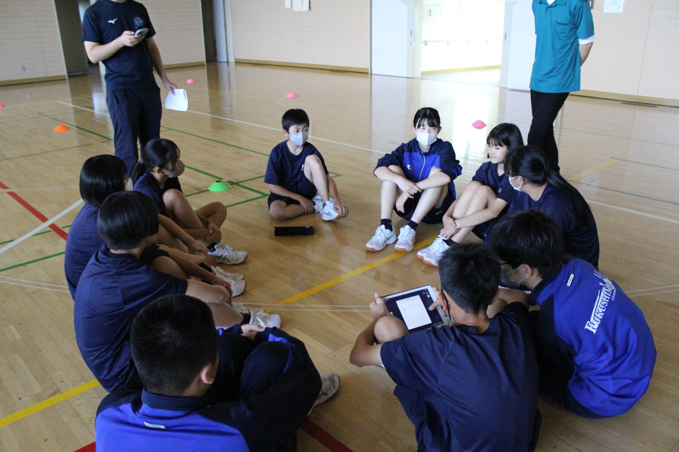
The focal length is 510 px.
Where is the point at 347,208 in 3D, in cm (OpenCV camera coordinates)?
(6, -13, 360)

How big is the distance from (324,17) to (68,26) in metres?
6.58

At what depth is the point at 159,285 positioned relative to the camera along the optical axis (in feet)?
5.40

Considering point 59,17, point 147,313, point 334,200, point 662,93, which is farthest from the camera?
point 59,17

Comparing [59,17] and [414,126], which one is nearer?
[414,126]

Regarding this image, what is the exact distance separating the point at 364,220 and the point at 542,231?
1.93m

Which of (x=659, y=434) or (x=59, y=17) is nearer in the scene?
(x=659, y=434)

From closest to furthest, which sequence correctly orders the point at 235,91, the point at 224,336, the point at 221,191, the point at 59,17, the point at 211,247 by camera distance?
the point at 224,336
the point at 211,247
the point at 221,191
the point at 235,91
the point at 59,17

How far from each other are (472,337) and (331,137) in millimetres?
4631

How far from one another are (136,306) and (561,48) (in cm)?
342

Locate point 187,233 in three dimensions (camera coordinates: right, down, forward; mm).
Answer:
(-800, 41, 2703)

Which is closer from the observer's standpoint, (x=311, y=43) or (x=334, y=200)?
(x=334, y=200)

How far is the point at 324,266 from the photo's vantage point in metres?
2.85

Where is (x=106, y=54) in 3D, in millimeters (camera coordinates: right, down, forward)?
(-1513, -1114, 3330)

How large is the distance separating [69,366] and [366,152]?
363 centimetres

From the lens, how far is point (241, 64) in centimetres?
1476

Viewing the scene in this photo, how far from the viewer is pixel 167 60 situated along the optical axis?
45.9ft

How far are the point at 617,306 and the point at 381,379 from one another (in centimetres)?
86

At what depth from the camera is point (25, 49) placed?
38.1 ft

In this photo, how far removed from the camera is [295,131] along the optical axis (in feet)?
11.0

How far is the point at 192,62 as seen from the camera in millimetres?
14594

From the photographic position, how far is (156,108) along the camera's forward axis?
11.7 ft

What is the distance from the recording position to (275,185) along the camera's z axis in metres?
3.46
